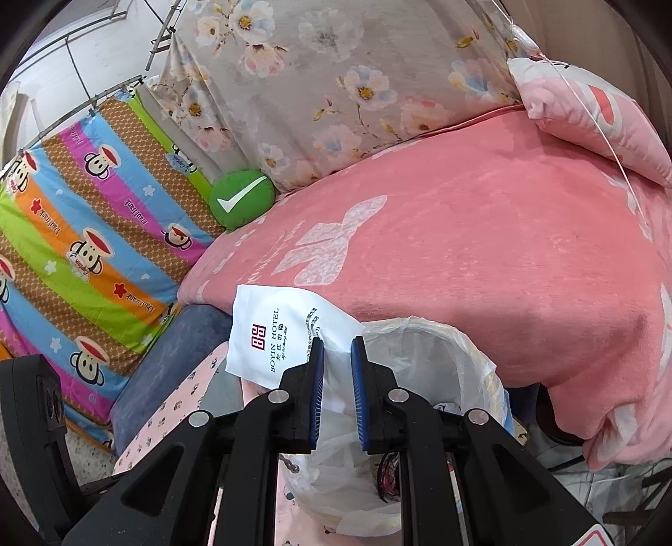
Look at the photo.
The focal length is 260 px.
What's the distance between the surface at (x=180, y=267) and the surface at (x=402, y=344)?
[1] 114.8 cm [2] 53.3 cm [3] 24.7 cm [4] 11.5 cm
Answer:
1
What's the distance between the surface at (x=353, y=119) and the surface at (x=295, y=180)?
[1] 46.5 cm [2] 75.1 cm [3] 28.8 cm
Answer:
1
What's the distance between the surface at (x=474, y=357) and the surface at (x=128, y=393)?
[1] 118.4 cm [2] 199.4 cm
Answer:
1
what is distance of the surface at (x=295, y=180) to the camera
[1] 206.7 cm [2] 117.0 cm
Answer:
2
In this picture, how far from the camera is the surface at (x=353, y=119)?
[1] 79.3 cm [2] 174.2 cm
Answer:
1
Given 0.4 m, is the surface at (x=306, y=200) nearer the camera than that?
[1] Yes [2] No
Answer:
2
